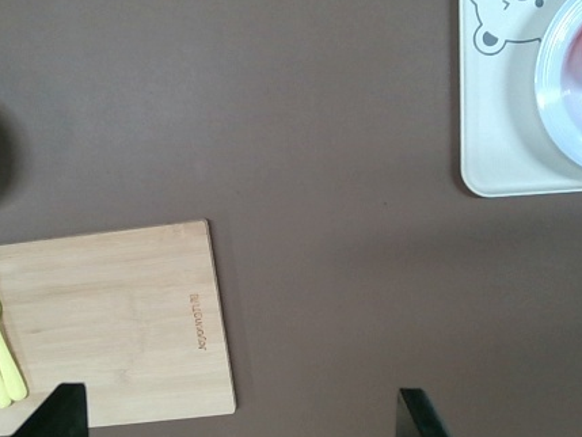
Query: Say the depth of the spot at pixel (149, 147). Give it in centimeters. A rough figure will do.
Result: Approx. 59cm.
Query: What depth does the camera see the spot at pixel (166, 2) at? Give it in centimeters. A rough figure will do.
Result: Approx. 56cm.
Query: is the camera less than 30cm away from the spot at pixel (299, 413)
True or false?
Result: False.
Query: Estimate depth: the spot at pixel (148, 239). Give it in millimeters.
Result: Approx. 594mm.
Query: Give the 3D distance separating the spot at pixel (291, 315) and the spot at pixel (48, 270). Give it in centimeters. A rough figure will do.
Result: Approx. 29cm.
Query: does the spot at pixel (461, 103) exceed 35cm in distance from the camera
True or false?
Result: True.
